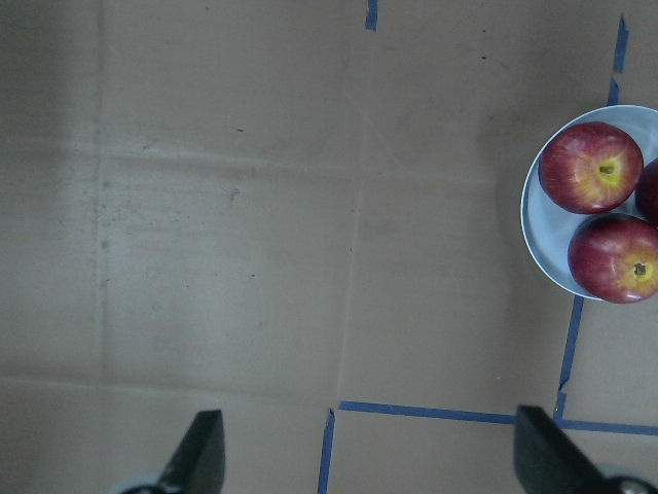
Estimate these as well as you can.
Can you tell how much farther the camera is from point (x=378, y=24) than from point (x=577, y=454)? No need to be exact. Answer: approx. 0.33 m
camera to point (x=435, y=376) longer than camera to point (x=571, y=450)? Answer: yep
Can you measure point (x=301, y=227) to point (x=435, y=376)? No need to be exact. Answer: approx. 0.21 m
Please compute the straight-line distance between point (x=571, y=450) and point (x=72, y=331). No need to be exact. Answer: approx. 0.49 m
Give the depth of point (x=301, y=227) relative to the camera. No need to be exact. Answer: approx. 0.47 m
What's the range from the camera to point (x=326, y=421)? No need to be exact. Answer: approx. 0.50 m
